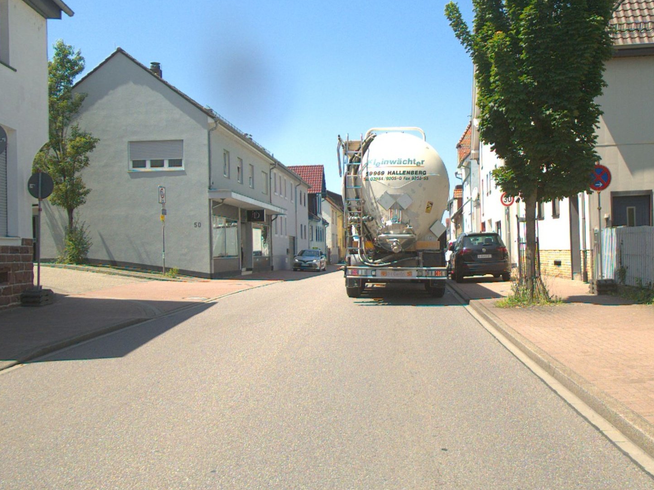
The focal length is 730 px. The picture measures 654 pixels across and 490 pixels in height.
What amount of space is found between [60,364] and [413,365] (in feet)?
15.5

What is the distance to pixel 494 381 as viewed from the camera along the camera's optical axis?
296 inches

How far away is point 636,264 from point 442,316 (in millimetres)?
4633

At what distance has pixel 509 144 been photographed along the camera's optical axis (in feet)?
48.7

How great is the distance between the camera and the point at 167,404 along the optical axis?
6.86 metres

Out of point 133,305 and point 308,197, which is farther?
point 308,197

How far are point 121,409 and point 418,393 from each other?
2761 millimetres

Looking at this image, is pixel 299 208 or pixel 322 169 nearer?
pixel 299 208

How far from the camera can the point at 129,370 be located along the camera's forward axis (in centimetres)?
895

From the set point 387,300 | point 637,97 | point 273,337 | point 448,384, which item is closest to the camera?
point 448,384

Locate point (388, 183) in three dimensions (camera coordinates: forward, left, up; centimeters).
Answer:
(1601, -136, 128)

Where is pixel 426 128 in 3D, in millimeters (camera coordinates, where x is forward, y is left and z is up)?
(16553, -2284, 2533)

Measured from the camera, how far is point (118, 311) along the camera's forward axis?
54.9ft

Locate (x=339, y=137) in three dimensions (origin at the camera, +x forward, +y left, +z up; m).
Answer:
(16.08, -0.29, 2.26)

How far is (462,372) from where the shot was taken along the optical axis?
8143 mm

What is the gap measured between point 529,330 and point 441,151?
6.57 m

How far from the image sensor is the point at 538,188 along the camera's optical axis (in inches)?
597

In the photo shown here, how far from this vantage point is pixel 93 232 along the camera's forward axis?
3259cm

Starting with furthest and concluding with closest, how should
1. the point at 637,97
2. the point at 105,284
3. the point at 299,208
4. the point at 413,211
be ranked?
the point at 299,208 > the point at 105,284 > the point at 637,97 > the point at 413,211

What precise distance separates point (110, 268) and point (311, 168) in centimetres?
4589

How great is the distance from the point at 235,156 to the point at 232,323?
970 inches

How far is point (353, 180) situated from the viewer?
16250 mm

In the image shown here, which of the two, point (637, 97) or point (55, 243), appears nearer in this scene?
point (637, 97)
